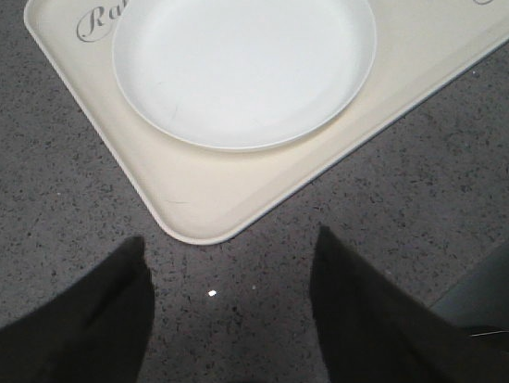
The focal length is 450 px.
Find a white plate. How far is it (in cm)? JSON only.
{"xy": [240, 56], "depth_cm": 33.1}
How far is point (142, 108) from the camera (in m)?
0.307
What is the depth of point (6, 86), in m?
0.345
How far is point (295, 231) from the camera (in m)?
0.270
